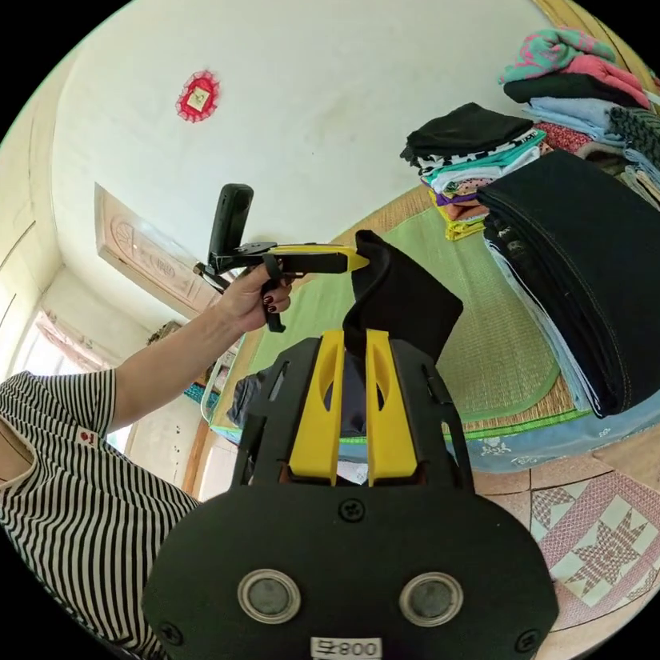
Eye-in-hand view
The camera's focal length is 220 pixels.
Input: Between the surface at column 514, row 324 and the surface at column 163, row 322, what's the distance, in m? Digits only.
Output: 3.566
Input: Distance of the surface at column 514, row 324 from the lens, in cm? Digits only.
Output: 35.7
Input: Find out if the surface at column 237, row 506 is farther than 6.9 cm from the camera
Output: no
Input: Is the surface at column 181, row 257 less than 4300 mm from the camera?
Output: yes
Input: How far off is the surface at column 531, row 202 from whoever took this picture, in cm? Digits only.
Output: 25.0
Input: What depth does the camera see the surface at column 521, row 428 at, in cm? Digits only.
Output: 26.2
